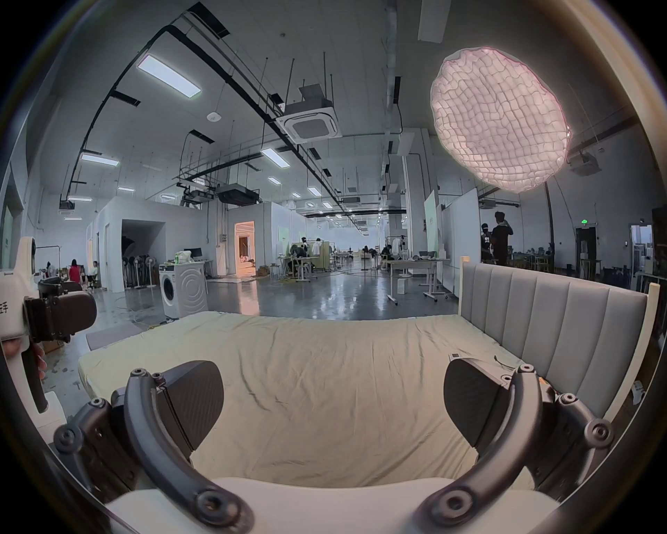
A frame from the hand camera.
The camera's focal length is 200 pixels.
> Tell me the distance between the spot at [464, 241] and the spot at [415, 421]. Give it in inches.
124.9in
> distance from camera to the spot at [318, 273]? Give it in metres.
7.606m
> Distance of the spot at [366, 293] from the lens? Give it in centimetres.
424.4cm
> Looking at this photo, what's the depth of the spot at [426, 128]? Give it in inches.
207.8in
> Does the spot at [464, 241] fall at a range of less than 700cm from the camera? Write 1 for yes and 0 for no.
1
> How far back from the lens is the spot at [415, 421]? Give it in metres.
0.383m
